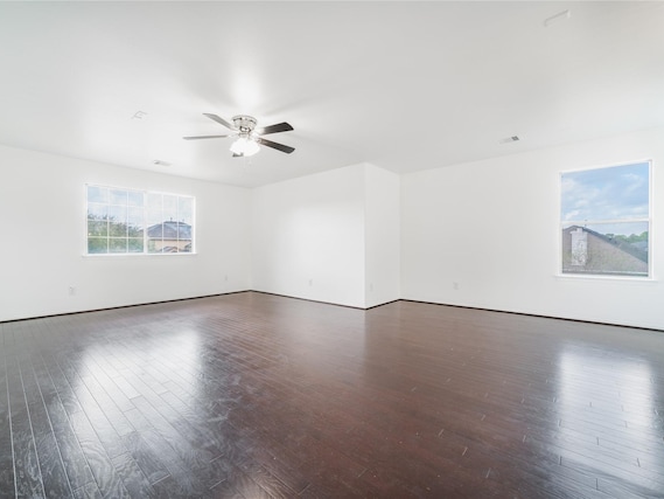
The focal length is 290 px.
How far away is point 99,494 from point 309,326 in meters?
3.00

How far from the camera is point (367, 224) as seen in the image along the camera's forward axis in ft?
17.8

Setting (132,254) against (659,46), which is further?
(132,254)

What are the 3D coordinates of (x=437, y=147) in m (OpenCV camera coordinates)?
(1.66, -1.62, 4.66)

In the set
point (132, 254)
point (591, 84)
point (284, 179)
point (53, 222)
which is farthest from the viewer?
point (284, 179)

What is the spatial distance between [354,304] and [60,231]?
525cm

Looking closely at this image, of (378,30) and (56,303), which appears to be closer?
(378,30)

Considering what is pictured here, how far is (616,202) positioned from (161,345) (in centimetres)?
654

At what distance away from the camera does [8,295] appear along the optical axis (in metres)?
4.24

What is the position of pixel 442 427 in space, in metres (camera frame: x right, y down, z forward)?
(0.71, 1.15, 1.90)

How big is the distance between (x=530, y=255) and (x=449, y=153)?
84.7 inches

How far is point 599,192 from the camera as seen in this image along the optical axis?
4.50 meters

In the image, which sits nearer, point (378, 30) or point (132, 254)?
point (378, 30)

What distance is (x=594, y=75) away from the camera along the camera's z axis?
2.72 meters

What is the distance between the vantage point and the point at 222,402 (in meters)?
2.16

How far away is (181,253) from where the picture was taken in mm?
6352

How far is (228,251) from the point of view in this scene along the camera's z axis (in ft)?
23.6

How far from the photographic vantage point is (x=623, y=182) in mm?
4330

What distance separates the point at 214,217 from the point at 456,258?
550 centimetres

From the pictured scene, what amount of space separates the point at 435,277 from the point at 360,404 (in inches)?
168

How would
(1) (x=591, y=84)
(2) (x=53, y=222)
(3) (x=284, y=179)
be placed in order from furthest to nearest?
(3) (x=284, y=179) > (2) (x=53, y=222) > (1) (x=591, y=84)

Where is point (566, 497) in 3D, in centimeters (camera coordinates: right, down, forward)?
(109, 116, 139)

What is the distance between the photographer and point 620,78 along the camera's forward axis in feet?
9.15
